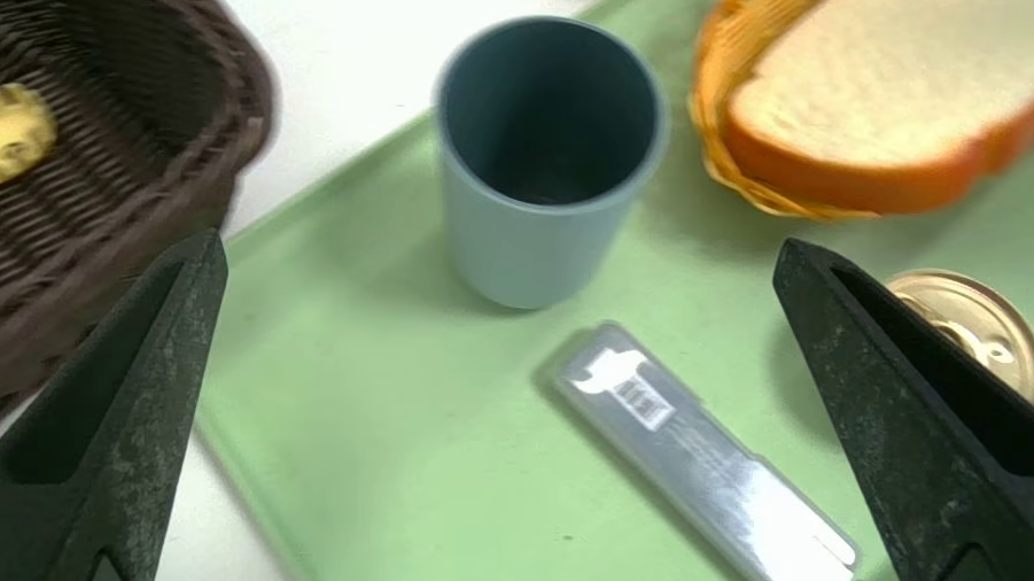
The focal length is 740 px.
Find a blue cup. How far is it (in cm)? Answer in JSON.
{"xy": [551, 102], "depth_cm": 27.5}
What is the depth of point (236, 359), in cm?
31.2
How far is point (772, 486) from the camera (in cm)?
27.1
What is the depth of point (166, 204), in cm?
23.1
